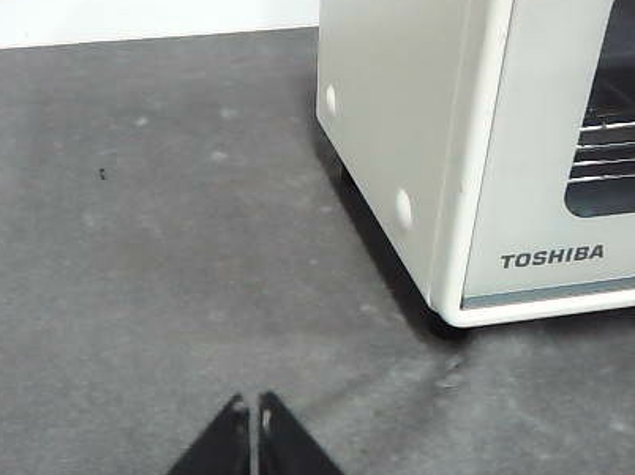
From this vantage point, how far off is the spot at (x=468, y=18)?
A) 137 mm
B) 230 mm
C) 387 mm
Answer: B) 230 mm
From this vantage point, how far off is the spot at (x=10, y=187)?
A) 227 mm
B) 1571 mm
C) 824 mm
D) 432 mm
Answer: D) 432 mm
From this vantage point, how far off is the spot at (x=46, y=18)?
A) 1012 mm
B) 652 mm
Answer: B) 652 mm
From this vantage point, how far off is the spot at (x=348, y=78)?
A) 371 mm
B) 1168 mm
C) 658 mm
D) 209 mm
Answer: A) 371 mm
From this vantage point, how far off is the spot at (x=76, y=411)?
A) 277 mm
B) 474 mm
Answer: A) 277 mm
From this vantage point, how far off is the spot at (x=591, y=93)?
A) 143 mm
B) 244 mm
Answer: B) 244 mm
